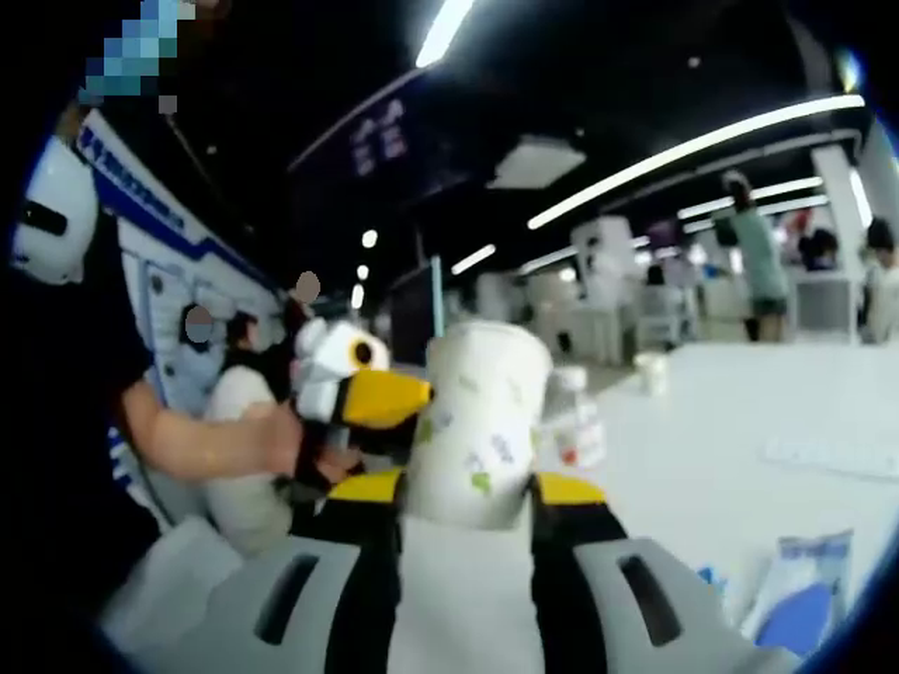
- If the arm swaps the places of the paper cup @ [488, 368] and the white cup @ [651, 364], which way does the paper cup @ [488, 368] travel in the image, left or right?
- Right
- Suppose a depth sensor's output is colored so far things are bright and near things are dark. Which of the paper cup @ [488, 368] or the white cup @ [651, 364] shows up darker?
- The paper cup
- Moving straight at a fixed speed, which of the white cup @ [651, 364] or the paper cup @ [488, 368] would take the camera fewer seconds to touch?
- The paper cup
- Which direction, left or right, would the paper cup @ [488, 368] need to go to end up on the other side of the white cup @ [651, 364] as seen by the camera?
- Right
